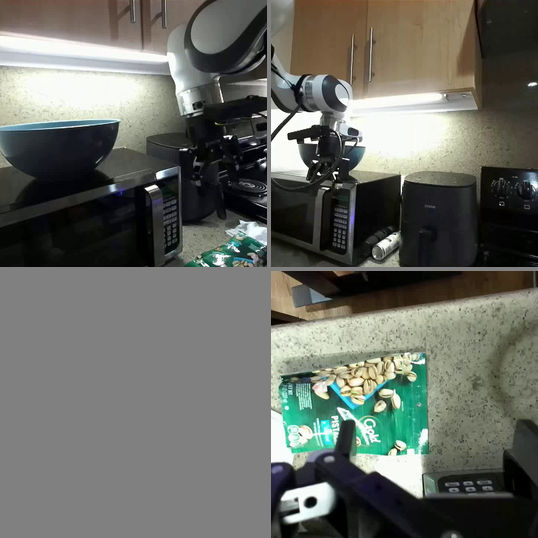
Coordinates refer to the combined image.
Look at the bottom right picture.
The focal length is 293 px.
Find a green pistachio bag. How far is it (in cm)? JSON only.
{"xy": [400, 415], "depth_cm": 41.0}
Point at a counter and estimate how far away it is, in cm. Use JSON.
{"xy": [464, 360], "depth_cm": 39.6}
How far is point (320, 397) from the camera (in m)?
0.379
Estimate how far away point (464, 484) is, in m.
0.346
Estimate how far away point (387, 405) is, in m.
0.403
